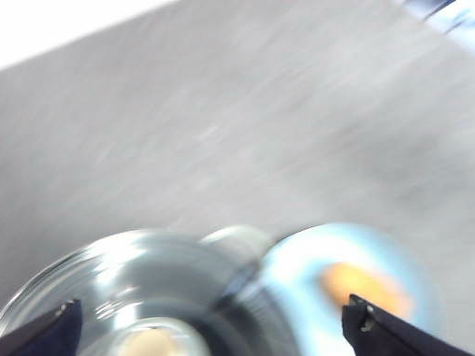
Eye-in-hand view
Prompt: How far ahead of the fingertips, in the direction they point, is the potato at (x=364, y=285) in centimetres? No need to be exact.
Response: 30 centimetres

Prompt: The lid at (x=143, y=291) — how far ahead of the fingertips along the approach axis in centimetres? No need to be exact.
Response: 22 centimetres

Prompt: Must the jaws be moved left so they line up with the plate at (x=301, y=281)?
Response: no

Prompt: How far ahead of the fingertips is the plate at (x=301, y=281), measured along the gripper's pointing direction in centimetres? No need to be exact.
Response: 35 centimetres

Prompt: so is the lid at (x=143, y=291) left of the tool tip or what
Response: yes

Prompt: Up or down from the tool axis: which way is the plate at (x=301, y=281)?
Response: down

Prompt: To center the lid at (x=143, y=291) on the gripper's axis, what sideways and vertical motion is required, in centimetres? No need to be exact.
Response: 6 centimetres left, then 12 centimetres down

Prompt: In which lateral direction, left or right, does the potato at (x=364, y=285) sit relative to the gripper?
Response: right

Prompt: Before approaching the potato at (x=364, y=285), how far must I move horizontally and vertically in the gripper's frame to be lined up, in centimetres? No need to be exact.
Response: 17 centimetres right, then 16 centimetres down

